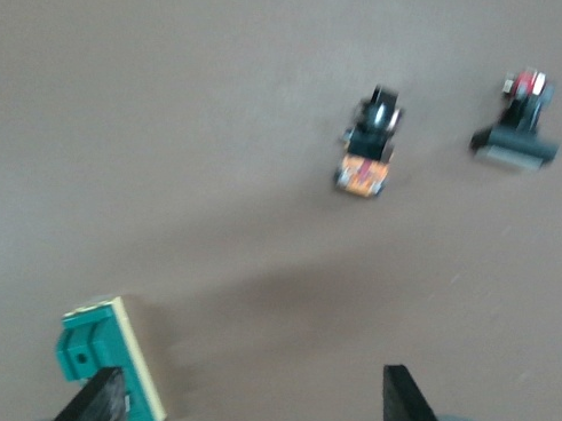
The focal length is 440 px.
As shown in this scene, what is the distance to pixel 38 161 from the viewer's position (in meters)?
0.367

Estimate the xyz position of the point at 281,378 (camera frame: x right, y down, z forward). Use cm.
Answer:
(0.0, 14.5, 37.9)

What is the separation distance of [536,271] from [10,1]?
469mm

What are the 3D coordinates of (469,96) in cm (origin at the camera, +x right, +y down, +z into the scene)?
(14.3, -8.6, 33.4)

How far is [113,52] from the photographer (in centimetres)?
35.1

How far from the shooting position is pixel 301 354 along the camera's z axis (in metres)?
0.375

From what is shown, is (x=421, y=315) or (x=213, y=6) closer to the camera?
(x=213, y=6)

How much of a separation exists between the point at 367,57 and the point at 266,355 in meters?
0.256

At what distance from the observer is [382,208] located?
1.152 ft

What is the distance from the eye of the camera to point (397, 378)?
0.439 ft

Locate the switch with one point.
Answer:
(103, 367)

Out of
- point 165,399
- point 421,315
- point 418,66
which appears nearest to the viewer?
point 418,66

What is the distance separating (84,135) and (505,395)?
412 mm

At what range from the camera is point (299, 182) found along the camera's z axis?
354 mm

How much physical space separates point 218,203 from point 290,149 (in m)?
0.073

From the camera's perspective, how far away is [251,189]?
35.8 centimetres

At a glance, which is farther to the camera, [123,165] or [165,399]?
[165,399]

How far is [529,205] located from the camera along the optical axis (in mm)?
342
